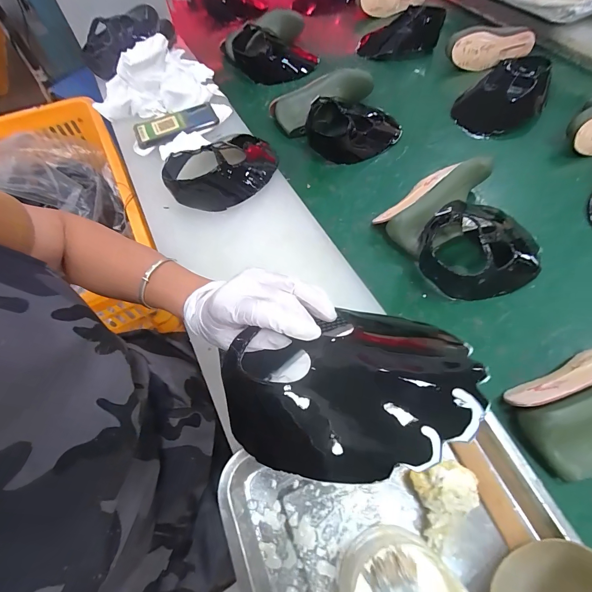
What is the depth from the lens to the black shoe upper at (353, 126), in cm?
66.6
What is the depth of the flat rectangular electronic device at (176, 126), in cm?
64.3
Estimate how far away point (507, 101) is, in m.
0.626
